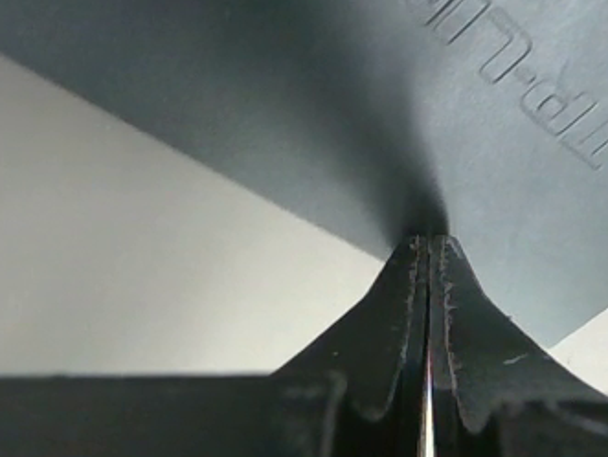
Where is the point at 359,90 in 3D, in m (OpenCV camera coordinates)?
(0.010, -0.024, 0.122)

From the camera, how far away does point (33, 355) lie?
20.8cm

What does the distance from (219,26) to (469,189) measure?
0.191 feet

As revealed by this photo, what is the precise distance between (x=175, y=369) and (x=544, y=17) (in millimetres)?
148

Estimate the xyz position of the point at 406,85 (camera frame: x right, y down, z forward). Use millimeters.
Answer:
(18, -25, 122)

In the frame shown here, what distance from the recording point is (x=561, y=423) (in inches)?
1.27

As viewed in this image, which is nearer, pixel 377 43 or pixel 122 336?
pixel 377 43

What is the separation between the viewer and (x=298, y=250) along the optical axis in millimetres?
185

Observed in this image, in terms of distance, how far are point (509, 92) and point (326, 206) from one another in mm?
42

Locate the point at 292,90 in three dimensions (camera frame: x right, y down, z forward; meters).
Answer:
(-0.002, -0.023, 0.122)

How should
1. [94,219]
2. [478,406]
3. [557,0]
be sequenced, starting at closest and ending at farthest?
[478,406]
[557,0]
[94,219]

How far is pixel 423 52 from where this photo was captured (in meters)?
0.12

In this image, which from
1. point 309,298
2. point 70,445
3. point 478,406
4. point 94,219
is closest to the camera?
point 70,445

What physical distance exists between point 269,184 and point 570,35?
0.06 m

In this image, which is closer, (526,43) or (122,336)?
(526,43)

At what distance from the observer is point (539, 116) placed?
0.13m

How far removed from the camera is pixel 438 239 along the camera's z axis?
0.473ft

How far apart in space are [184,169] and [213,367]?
2.92 inches

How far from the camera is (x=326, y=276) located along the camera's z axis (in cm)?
19.3

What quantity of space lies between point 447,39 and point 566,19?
0.068 ft

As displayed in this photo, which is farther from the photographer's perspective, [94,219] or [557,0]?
[94,219]

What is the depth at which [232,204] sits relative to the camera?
0.568ft

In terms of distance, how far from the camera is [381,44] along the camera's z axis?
0.12 meters
